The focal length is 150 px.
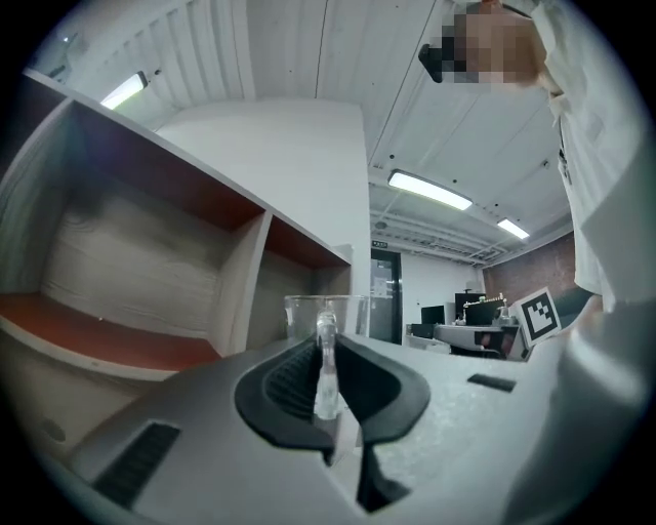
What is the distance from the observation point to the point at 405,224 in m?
2.58

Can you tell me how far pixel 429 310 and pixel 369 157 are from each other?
275.2 centimetres

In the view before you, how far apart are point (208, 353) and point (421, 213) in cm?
306.6

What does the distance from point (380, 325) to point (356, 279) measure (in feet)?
10.22

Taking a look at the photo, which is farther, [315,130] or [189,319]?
[315,130]

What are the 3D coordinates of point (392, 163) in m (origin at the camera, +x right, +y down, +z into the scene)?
(0.809, -1.201, 1.654)

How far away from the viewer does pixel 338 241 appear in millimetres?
573

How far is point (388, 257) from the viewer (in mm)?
3627

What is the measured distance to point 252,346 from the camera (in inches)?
11.29

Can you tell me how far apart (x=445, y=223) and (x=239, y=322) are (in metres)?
3.44

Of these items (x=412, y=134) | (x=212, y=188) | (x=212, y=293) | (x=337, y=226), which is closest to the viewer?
(x=212, y=188)

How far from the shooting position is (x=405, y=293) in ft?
10.83

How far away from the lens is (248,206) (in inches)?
7.82

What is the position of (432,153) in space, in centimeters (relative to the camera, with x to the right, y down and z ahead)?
(122.5, -124.9, 138.5)

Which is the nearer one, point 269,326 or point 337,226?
point 269,326

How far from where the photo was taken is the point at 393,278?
3.48m

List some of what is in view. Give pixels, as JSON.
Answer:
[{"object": "glass handle", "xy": [326, 372]}]

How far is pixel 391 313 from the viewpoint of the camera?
3226 millimetres
